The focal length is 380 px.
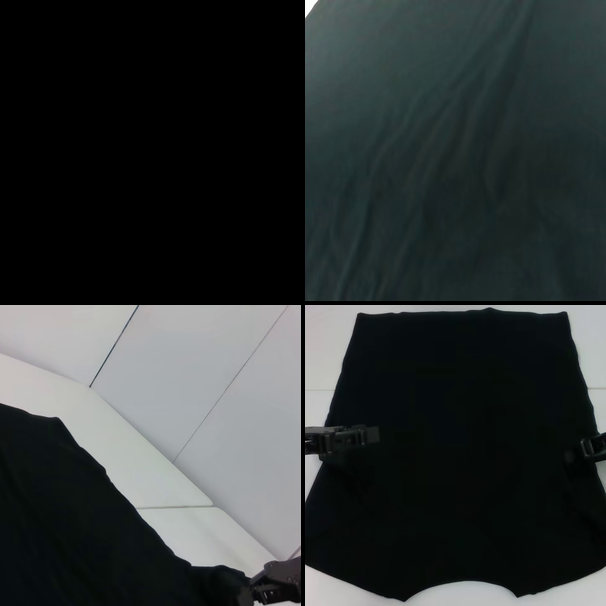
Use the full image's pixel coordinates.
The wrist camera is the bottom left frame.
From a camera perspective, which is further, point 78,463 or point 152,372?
point 152,372

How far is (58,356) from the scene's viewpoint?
3.649 ft

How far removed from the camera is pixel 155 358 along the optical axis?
113.1cm

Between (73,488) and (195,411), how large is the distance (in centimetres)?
55.5

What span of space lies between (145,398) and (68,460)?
20.93 inches

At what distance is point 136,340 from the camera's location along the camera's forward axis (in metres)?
1.166

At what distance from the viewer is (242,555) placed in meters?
0.809

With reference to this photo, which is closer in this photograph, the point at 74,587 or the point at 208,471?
the point at 74,587

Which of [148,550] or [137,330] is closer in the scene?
[148,550]

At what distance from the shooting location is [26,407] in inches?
30.25

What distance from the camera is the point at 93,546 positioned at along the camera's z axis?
496mm

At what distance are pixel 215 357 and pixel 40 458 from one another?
2.016 ft

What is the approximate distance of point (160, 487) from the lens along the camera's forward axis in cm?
85.4

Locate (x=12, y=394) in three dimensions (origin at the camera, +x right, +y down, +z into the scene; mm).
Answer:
(-284, -127, 780)

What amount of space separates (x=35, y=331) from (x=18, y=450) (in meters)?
0.565

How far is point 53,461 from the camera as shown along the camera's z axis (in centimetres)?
62.4

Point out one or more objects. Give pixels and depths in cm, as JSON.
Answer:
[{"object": "shirt", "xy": [27, 512], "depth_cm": 47.0}]

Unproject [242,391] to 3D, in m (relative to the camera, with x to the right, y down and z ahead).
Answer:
(0.235, -0.162, 0.994)
